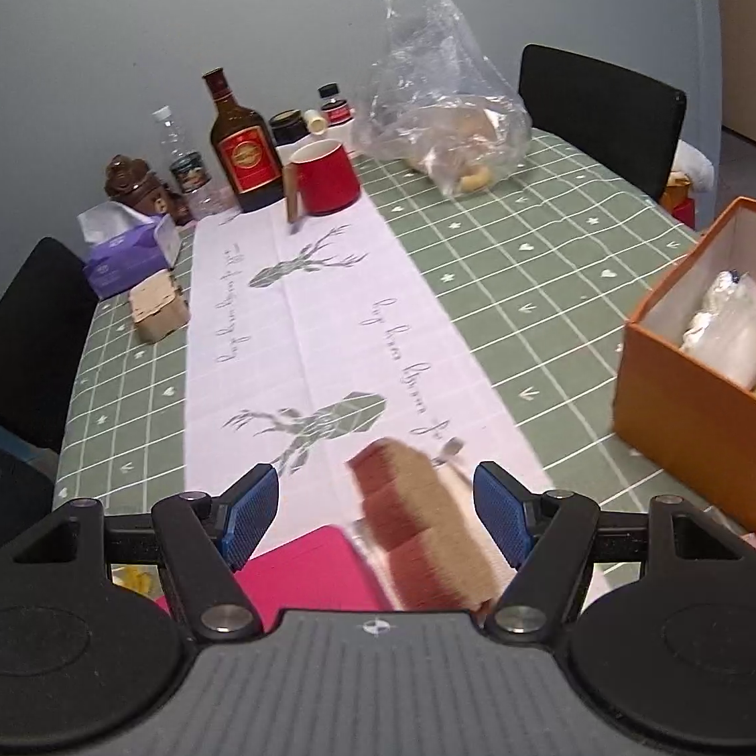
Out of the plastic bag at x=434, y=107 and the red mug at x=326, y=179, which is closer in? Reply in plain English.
the plastic bag
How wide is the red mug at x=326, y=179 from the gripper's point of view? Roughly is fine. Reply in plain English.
Close to 87 mm.
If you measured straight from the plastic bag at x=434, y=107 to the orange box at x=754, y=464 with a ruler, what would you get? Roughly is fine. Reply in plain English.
Approximately 558 mm.
